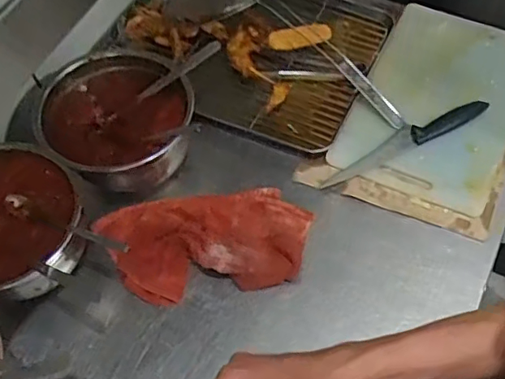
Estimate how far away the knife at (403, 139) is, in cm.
79.3
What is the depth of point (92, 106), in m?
0.689
